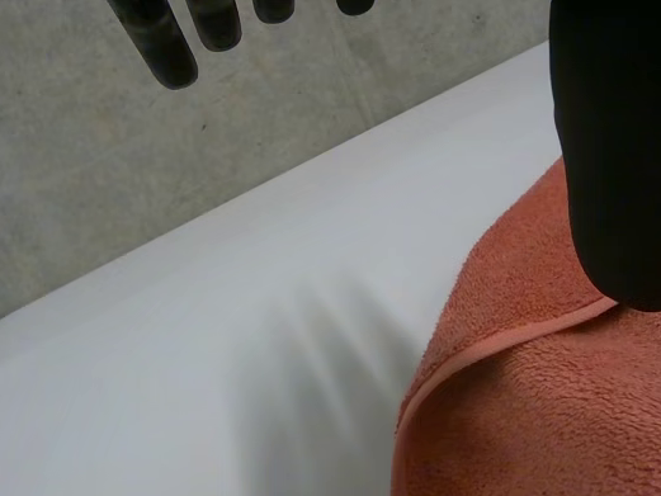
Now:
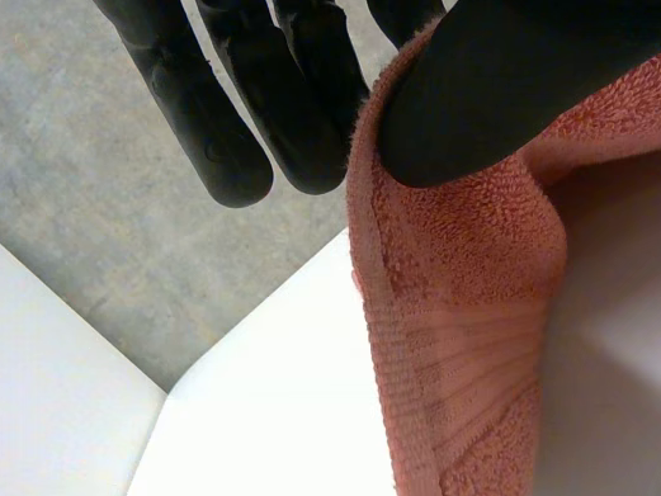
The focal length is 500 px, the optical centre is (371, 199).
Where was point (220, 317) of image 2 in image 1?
[50, 272]
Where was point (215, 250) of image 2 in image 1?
[62, 203]
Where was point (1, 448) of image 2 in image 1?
out of view
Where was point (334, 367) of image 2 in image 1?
[153, 361]
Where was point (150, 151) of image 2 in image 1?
[10, 82]
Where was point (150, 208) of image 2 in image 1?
out of view
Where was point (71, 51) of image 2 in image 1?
out of view
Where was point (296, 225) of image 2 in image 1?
[158, 197]
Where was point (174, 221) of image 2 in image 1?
[21, 162]
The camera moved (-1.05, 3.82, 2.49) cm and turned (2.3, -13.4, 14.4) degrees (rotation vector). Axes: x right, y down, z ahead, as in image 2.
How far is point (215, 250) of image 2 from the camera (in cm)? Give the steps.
Same point in image 1: (62, 203)
Lens distortion: small
With the camera's turn undone = (62, 203) rotated by (-2.3, 13.4, -14.4) degrees = (215, 277)
Parallax in y = 277 - 250 = 27 px
Pixels from centre = 277 - 199 = 78 px
Depth = (focal length * move down - pixels from centre * move ahead) / parallax = (500 * 3.82 - 78 * 2.49) / 27 = (1910 - 194.22) / 27 = 1715.78 / 27 = 63.5 cm
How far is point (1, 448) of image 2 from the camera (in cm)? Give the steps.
Same point in image 1: out of view, so can't triangulate
Depth ≈ 40.0 cm
